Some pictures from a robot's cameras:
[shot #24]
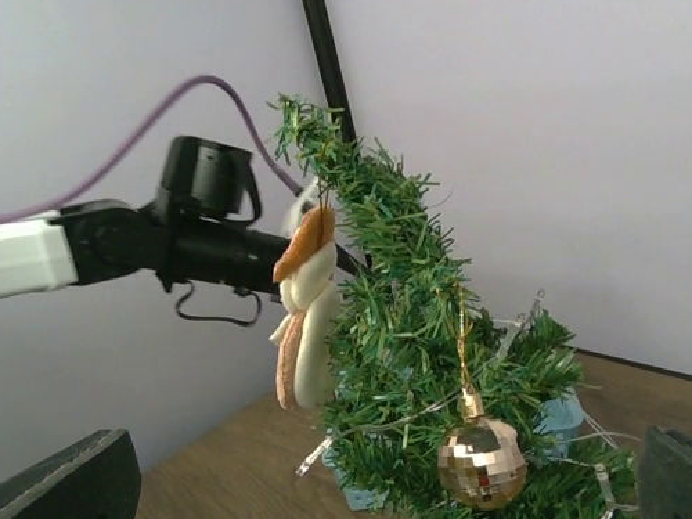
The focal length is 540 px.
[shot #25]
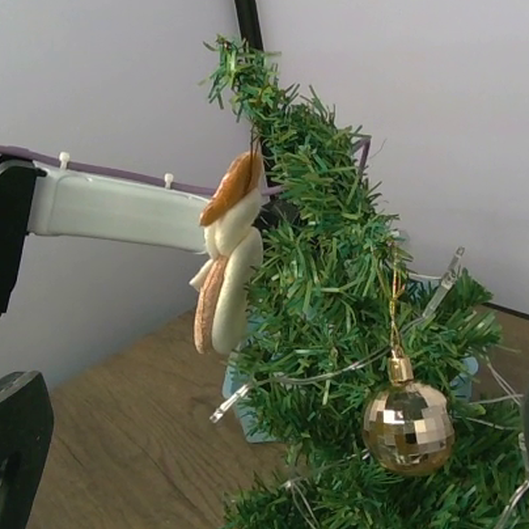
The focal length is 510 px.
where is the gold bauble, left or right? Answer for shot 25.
right
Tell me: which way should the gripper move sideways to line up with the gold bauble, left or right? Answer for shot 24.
right
